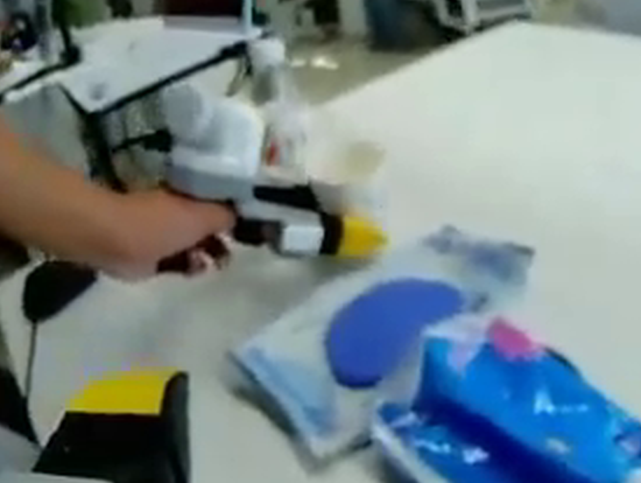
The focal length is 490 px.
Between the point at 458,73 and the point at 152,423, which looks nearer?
the point at 152,423

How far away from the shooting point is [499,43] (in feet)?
2.962

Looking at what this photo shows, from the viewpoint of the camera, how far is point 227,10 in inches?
25.05

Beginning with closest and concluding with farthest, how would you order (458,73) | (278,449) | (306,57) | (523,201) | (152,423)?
(152,423) < (278,449) < (523,201) < (458,73) < (306,57)

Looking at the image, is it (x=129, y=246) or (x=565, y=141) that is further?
(x=565, y=141)

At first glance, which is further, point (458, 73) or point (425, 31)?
point (425, 31)

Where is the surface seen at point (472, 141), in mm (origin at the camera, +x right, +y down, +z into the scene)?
(182, -120, 567)

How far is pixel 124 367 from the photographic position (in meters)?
0.376

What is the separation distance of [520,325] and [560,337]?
30mm

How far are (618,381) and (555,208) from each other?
0.204 metres

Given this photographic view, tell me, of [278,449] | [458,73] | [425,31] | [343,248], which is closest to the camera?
[278,449]

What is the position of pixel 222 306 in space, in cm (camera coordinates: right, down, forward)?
(-8.5, 5.7, 41.7)

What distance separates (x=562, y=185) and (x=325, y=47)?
3.993 meters

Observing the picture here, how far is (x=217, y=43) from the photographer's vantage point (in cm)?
62.5

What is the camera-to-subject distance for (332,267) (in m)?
0.432

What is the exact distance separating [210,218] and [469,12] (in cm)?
284.8

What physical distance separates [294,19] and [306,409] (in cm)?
454.9

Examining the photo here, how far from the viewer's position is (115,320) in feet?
1.398

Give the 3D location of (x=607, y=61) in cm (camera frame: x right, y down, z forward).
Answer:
(49.4, -30.9, 71.6)

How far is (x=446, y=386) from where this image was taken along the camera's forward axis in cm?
24.3

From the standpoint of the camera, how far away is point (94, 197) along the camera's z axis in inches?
11.89

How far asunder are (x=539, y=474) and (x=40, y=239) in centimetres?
31.1

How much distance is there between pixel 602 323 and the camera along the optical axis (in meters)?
0.304
